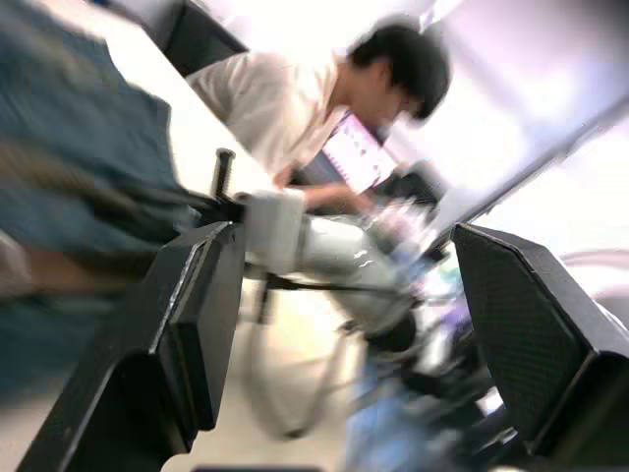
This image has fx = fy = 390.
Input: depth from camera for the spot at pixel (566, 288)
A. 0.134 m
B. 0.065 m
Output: B
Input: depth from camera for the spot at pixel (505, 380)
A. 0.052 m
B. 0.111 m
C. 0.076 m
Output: C
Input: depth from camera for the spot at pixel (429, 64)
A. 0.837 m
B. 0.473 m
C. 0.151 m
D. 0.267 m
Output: A
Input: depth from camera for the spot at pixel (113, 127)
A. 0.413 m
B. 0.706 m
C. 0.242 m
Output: A
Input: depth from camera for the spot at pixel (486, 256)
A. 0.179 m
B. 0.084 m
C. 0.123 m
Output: B
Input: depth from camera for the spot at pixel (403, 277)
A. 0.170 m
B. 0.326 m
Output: B
